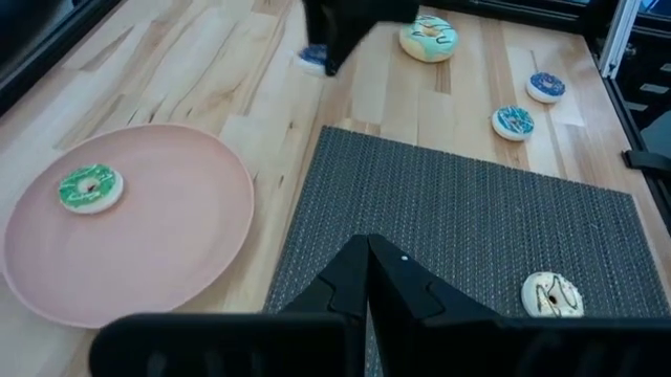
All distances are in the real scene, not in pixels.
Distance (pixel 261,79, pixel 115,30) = 21.7 centimetres
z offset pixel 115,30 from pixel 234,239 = 16.4 centimetres
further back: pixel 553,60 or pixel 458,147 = pixel 553,60
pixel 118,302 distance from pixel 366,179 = 24.2 centimetres
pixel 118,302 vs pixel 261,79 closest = pixel 118,302
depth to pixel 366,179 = 35.7 centimetres
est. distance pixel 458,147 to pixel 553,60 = 27.0 centimetres
